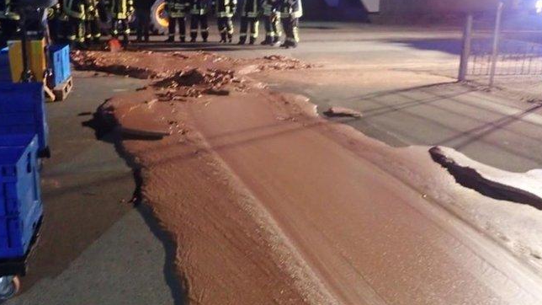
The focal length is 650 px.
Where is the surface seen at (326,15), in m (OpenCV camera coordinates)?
(2.58, -6.43, 30.72)

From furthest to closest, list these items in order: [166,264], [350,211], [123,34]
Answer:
1. [123,34]
2. [350,211]
3. [166,264]

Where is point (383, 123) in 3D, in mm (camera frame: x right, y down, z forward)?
(1472, -382, 8626)

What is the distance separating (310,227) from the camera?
16.7ft

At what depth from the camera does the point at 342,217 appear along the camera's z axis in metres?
5.32

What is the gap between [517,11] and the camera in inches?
870

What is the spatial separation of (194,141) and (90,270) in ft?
10.4

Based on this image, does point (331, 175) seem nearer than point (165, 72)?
Yes

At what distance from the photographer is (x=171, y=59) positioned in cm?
1410

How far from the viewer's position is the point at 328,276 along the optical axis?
14.2ft

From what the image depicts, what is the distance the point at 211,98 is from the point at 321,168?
357 centimetres

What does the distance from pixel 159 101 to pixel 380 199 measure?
4.73 metres

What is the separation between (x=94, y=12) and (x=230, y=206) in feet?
39.3

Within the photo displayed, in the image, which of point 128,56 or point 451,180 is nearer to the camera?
point 451,180

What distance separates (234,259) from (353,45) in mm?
15011

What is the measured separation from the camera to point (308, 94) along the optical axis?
411 inches

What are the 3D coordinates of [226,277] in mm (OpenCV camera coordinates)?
(-290, 819, 4272)

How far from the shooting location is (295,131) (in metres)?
7.98

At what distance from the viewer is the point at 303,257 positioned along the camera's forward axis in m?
4.58

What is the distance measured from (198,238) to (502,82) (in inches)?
352

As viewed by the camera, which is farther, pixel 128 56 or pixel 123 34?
pixel 123 34

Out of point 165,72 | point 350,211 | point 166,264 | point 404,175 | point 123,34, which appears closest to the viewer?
point 166,264

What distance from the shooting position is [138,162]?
6690 mm
